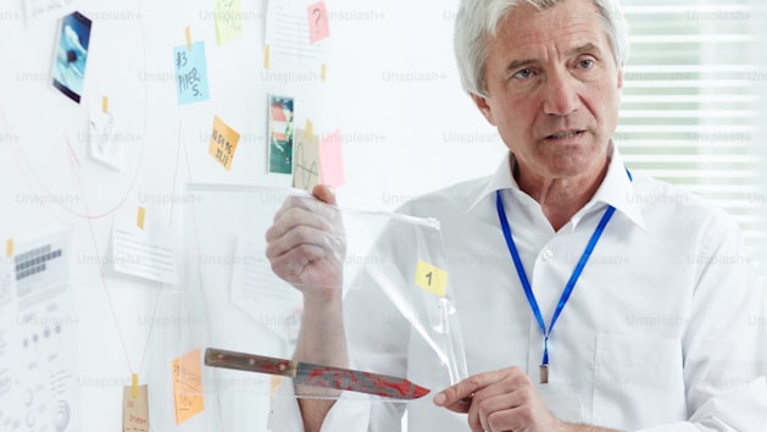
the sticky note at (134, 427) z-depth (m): 1.8
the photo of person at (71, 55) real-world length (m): 0.1
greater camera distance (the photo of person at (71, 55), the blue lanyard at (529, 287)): blue lanyard
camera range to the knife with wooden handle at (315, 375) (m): 1.8
